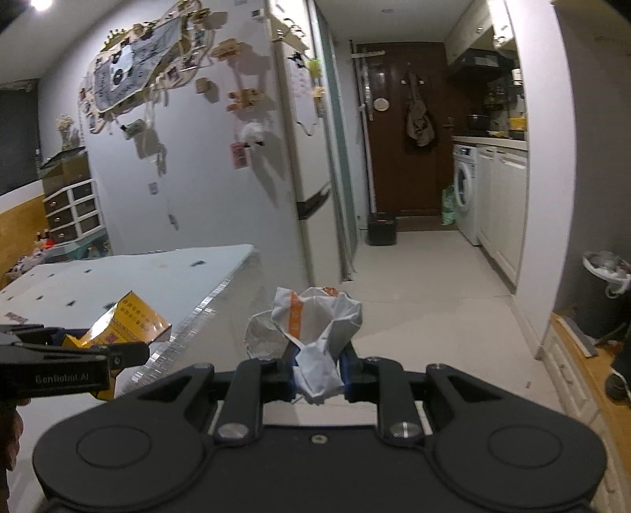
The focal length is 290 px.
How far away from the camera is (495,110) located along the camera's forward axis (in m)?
2.197

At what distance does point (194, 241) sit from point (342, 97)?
2013 mm

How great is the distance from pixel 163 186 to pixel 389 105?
241.0 cm

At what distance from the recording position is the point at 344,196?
1870 millimetres

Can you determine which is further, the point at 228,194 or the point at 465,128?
the point at 465,128

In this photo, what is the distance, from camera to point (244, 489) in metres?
0.039

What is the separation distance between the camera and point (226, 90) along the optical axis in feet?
3.010

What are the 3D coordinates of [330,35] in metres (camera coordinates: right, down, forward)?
(0.060, -1.936, 1.802)

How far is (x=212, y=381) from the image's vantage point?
3.37 inches

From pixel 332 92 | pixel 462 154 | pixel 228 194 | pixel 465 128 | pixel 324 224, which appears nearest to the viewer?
pixel 228 194

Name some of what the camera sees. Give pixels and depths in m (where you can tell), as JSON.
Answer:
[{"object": "pale tiled floor", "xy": [414, 276], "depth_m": 1.970}, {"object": "dark door", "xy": [410, 130], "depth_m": 2.660}, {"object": "washing machine", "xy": [467, 194], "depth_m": 2.198}, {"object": "grey trash bin", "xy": [602, 292]}, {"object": "small black bin", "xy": [381, 233], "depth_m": 2.501}, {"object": "crumpled white wrapper", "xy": [311, 328], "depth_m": 0.132}]

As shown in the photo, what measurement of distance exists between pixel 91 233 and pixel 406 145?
9.339ft

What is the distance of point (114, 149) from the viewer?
110.7 centimetres

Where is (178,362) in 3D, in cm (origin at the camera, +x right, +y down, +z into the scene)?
(-17.7, 10.7, 31.8)

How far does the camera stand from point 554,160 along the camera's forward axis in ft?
2.767

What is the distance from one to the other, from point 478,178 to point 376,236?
1.016 meters

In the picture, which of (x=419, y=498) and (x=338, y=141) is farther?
(x=338, y=141)

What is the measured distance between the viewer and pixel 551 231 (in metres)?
0.957
